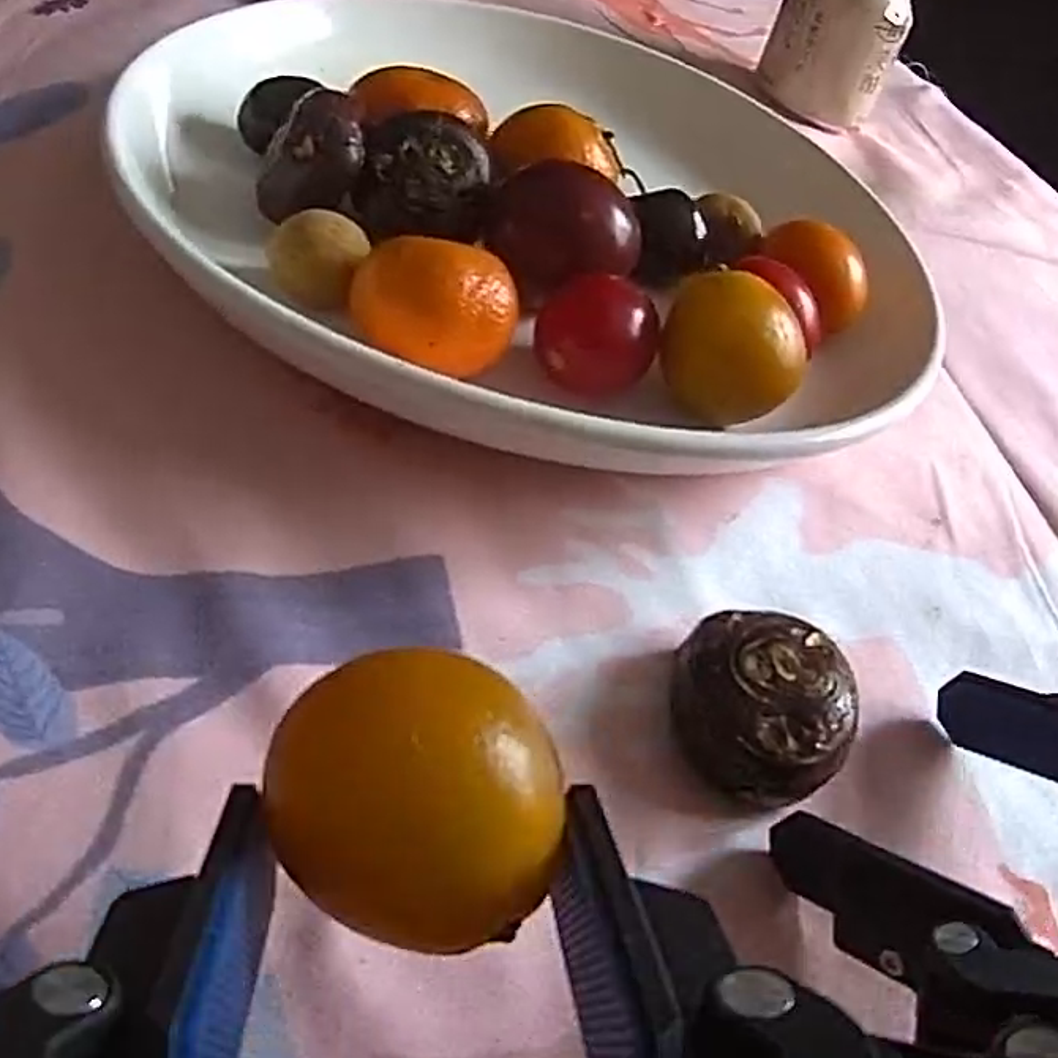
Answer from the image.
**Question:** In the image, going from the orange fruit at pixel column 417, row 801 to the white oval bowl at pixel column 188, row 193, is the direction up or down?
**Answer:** up

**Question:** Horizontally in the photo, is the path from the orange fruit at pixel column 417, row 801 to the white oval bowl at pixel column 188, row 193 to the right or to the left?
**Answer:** left

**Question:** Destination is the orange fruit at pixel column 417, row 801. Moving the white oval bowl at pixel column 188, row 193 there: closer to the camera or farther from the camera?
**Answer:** closer

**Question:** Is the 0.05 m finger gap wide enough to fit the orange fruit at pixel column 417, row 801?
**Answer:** yes

